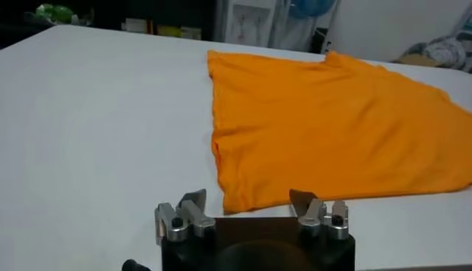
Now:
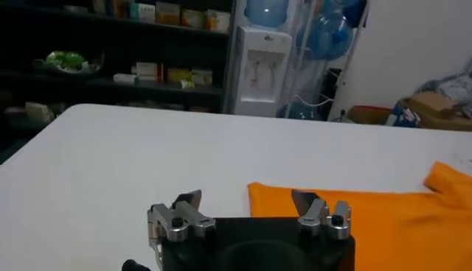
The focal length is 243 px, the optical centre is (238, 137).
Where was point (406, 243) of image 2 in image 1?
[312, 109]
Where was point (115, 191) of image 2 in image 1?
[90, 70]
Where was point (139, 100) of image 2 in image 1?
hidden
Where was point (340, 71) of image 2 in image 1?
[326, 30]
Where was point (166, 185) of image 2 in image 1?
[131, 70]
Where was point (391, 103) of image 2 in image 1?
hidden
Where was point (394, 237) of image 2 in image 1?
[304, 106]
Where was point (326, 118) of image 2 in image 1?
hidden
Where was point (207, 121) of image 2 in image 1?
[176, 42]
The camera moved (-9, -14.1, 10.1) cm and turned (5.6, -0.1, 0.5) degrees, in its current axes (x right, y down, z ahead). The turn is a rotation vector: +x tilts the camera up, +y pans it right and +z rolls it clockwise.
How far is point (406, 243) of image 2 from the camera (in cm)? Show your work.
In image 1: (312, 109)
Lens distortion: small
Corrected for the turn = (312, 109) rotated by (-5.6, 0.1, -0.5) degrees = (312, 132)
Shift in y = 132 − 243 = -111 px
Pixels from centre = 132 − 137 = -5 px
Depth = (focal length × move down − pixels from centre × move ahead) / shift = (243 × (-14.1) − (-5) × 10.1) / (-111) = (-3426.3 − (-50.5)) / (-111) = -3375.8 / (-111) = 30.4 cm
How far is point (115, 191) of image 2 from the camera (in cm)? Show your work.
In image 1: (90, 70)
Lens distortion: small
Corrected for the turn = (90, 70) rotated by (-5.6, 0.1, -0.5) degrees = (93, 96)
Shift in y = 96 − 191 = -95 px
Pixels from centre = 96 − 137 = -41 px
Depth = (focal length × move down − pixels from centre × move ahead) / shift = (243 × (-14.1) − (-41) × 10.1) / (-95) = (-3426.3 − (-414.1)) / (-95) = -3012.2 / (-95) = 31.7 cm
